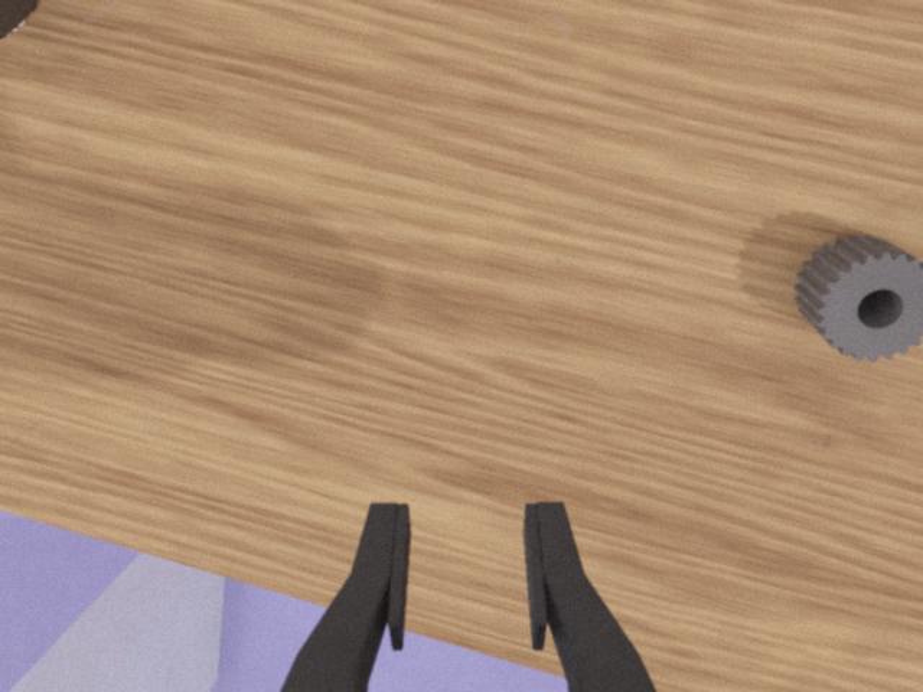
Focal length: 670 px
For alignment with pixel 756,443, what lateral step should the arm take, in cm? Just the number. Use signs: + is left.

-9.6

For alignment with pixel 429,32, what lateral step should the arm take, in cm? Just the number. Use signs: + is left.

+1.1

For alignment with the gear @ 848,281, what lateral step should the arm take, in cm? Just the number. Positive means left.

-10.0

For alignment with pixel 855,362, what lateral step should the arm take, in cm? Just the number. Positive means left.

-11.9

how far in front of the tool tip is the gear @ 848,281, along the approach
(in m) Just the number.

0.064

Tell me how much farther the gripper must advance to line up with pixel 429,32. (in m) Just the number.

0.124

